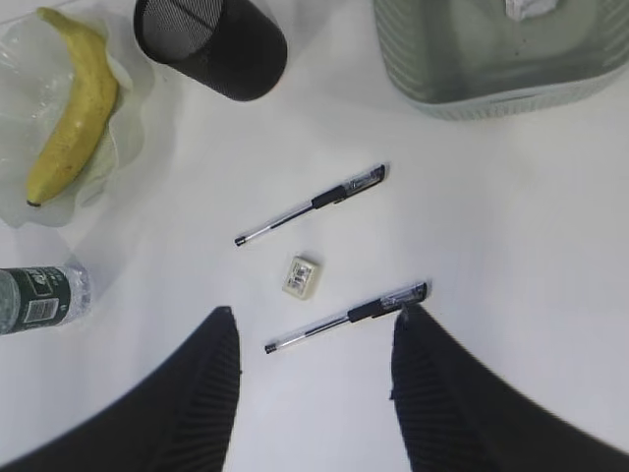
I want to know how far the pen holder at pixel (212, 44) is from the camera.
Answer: 34.8 cm
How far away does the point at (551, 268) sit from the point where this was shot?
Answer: 34.1 cm
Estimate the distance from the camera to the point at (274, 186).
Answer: 43.1 cm
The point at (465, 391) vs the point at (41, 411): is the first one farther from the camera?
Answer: no
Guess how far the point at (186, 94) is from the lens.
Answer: 47.5 cm
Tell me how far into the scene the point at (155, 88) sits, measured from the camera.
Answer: 49.0 cm
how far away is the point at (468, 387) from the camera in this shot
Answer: 8.0 cm
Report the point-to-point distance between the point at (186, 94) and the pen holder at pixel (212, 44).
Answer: 13.7 cm
